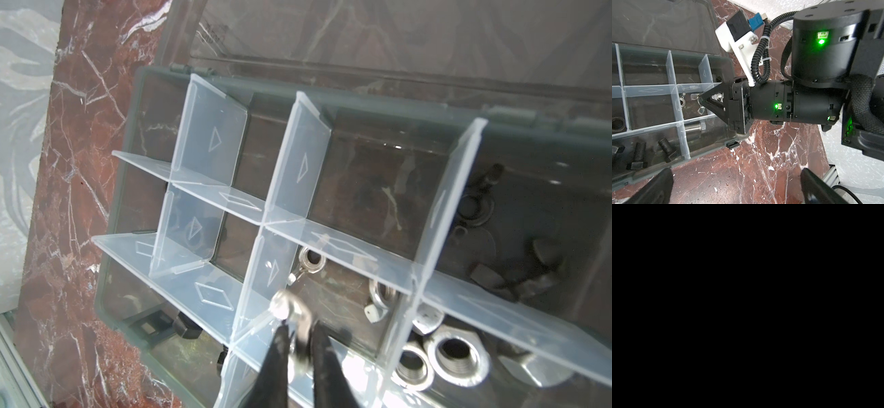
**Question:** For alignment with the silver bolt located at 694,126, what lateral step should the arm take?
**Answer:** left: 8.8 cm

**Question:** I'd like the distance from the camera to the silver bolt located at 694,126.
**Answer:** 26.7 cm

